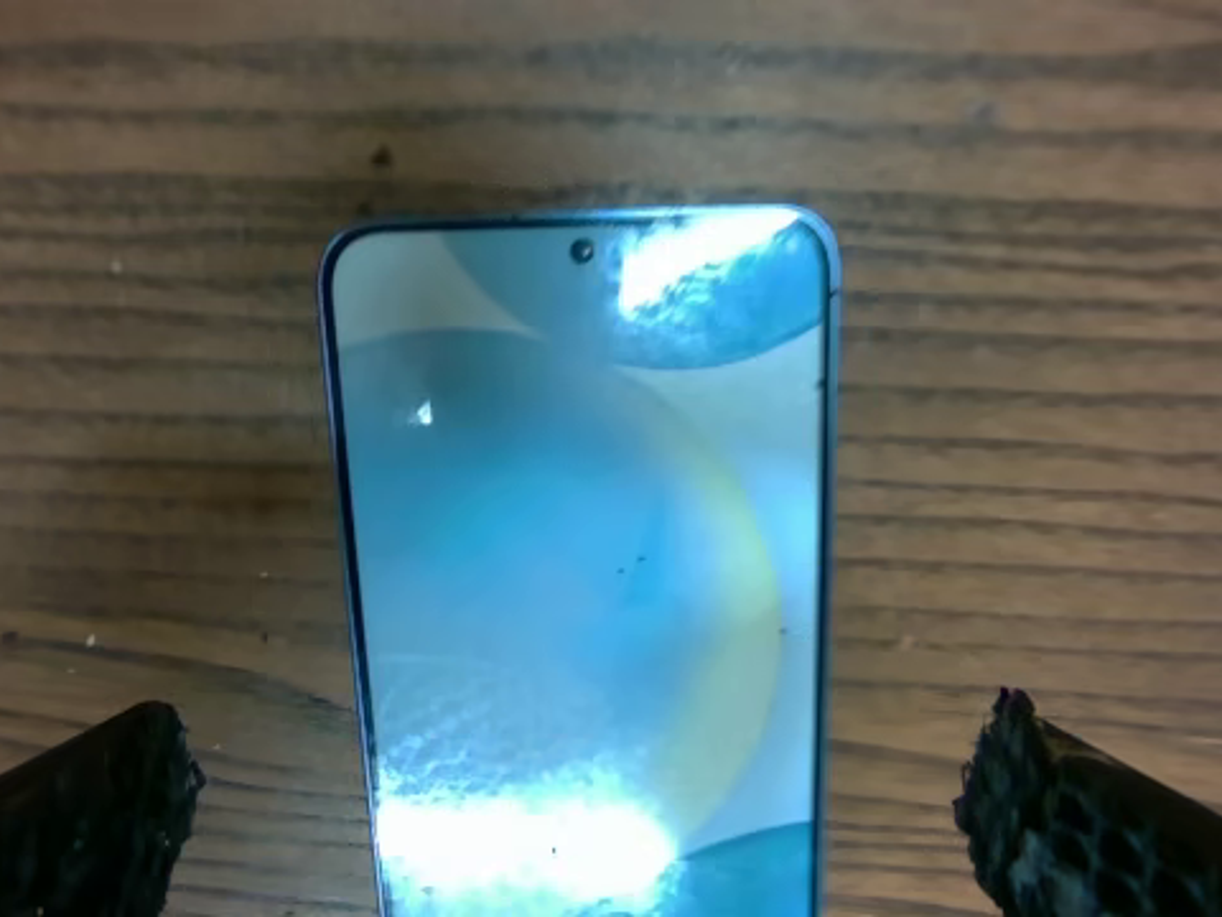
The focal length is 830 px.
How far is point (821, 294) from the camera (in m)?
0.122
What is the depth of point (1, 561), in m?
0.126
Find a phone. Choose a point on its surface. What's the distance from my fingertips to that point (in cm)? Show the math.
Where the fingertips would meet: pixel (586, 753), depth ≈ 9.5 cm
Phone: pixel (579, 357), depth ≈ 12.0 cm
Forward = object depth - fingertip depth = 12.0 - 9.5 = 2.5 cm
Right of the fingertips ≈ -0.1 cm
Down from the fingertips ≈ -4.9 cm
Distance = √(forward² + right² + down²) = √(2.5² + (-0.1)² + (-4.9)²) = 5.5 cm
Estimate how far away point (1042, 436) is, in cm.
14.0
